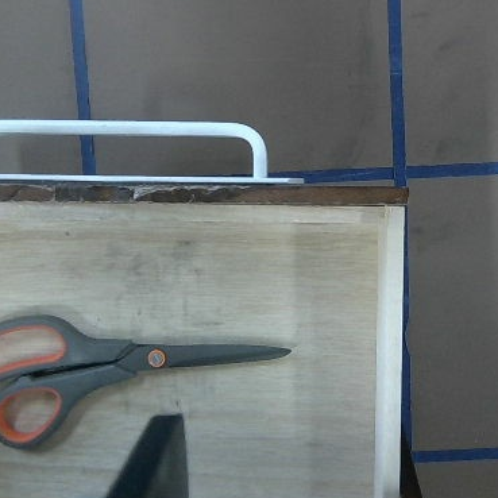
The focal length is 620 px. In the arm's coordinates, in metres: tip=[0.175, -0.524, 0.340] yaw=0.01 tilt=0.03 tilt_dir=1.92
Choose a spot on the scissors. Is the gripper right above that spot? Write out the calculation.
Scissors: at (57, 363)
Spot straight below the gripper: (349, 264)
Gap right in the image ≈ -0.178 m
Gap up in the image ≈ -0.055 m
Image right, in the arm's axes = (cos(yaw), sin(yaw)) = (cos(0.01), sin(0.01)) = (1.000, 0.010)
Image up, in the arm's axes = (-sin(yaw), cos(yaw)) = (-0.010, 1.000)
Move = gap right × image right + gap up × image up = -0.178 × (1.000, 0.010) + (-0.055) × (-0.010, 1.000) = (-0.177, -0.057) m
Goal = tip + move = (0.175, -0.524) + (-0.177, -0.057) = (-0.002, -0.581) m
Distance to move = √((-0.177)² + (-0.057)²) = 0.186 m
Lined up (within 0.02 m)? 0.186 ≥ 0.02, so no
